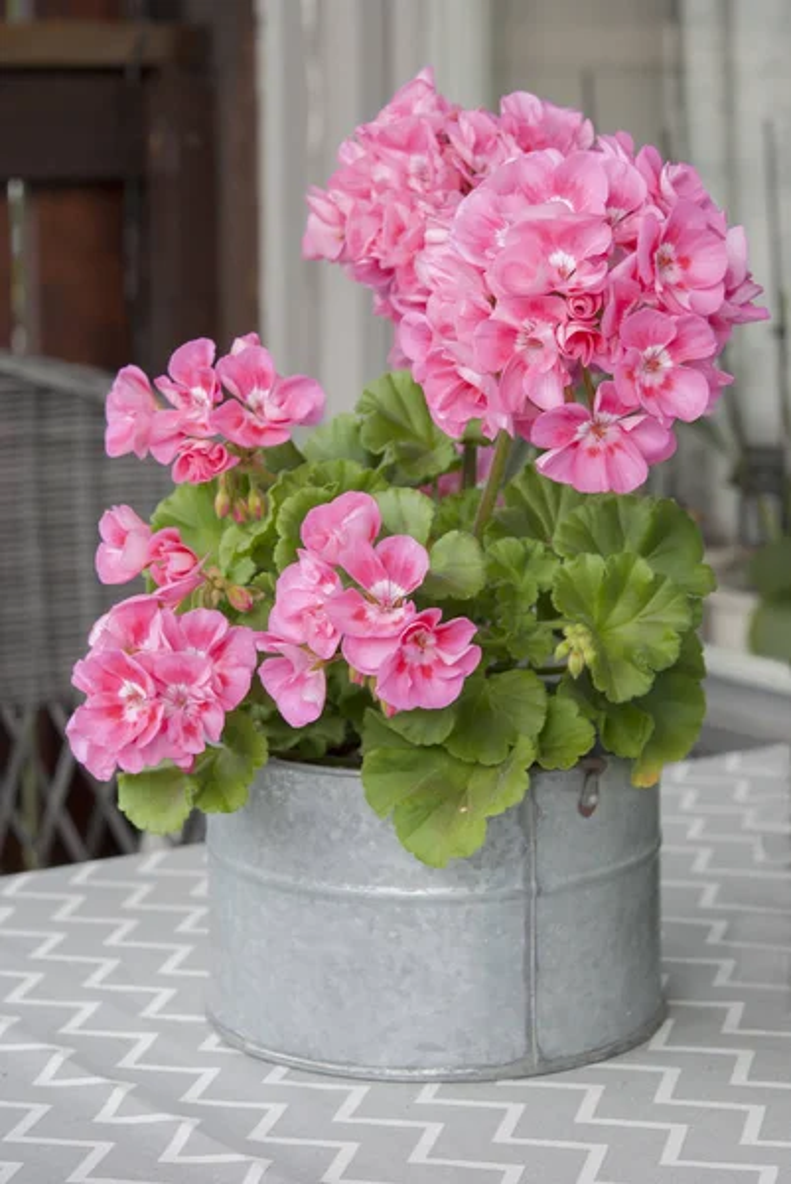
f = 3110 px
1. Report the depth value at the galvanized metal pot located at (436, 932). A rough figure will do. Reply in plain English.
5 ft or so.
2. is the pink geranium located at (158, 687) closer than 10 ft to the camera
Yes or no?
Yes
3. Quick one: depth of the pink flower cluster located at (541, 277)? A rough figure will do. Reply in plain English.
5 ft or so.
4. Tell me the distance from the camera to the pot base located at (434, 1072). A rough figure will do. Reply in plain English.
Estimated at 5 ft.
